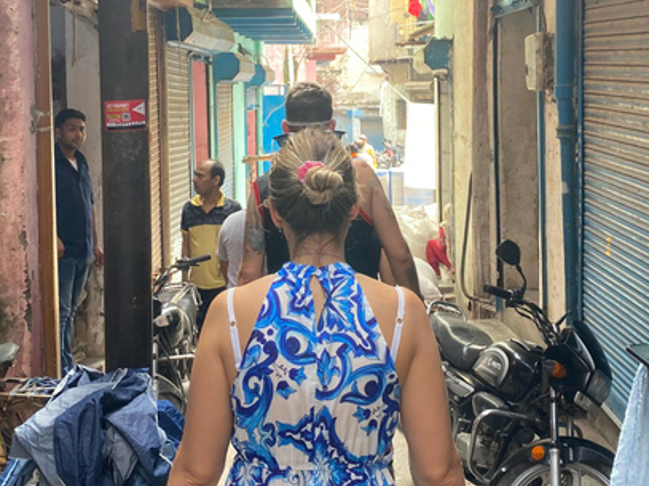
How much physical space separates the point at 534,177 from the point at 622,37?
3.30 m

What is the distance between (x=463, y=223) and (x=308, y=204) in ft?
26.8

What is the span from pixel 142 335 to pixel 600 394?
1.95 metres

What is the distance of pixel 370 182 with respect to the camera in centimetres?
404

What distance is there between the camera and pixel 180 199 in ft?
44.6

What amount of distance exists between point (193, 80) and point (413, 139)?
1229 cm

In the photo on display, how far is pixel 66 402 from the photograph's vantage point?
10.2 ft

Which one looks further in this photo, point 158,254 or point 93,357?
point 158,254

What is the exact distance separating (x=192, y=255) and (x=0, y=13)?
2.55 metres

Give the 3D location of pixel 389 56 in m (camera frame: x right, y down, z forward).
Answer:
(1.12, -3.18, 17.13)

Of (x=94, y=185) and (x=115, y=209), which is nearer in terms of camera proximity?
(x=115, y=209)

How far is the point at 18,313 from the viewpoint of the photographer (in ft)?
19.6

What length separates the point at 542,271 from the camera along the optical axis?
7271 millimetres

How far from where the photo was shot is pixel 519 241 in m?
8.69

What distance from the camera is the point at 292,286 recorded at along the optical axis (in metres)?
2.21

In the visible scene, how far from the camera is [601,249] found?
6174 mm

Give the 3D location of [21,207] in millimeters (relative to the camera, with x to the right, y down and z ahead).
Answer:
(-1748, -204, 5869)

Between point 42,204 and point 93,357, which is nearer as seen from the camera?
point 42,204

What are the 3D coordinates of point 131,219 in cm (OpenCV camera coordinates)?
(-70, -9, 367)

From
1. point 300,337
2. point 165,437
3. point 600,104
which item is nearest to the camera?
point 300,337

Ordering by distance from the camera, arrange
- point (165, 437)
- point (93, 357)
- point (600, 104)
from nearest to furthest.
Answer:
point (165, 437) → point (600, 104) → point (93, 357)

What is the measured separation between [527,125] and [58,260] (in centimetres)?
407

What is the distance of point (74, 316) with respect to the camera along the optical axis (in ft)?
25.7
